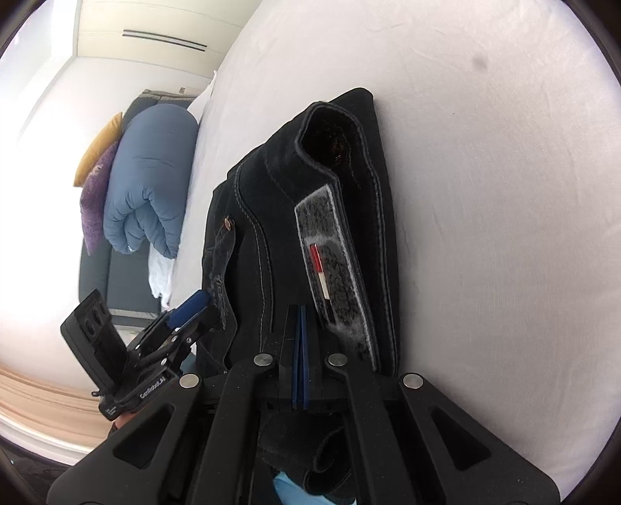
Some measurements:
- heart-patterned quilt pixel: No heart-patterned quilt in this image
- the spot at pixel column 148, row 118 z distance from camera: 869 millimeters
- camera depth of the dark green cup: Not in this picture
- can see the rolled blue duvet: Yes
